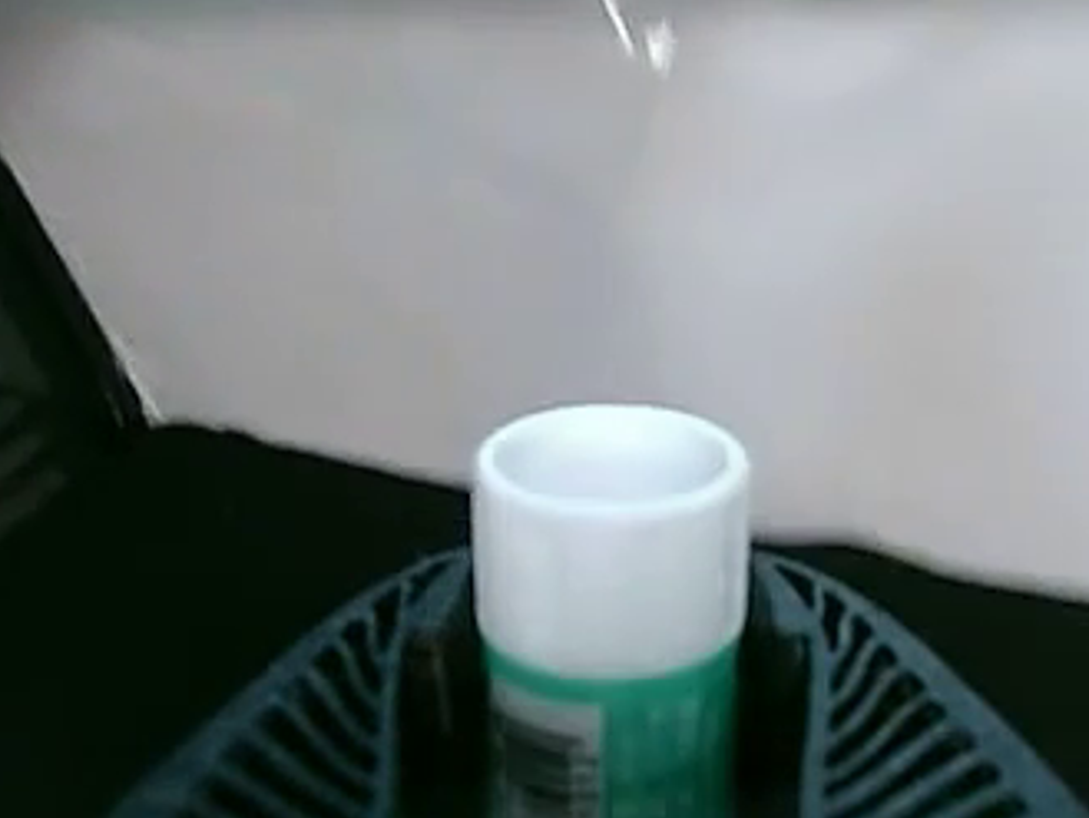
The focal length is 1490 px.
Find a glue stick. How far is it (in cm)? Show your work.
Pixel: (647, 766)
Edge pixels: (491, 779), (733, 779)
Span in the image = 733 - 491 = 242 px
Actual span ≈ 1.9 cm
Depth = focal length * actual span / span in the image = 1490 * 1.9 / 242 = 11.7 cm
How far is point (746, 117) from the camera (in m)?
0.425
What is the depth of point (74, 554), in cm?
63.8
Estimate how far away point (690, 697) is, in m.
0.116
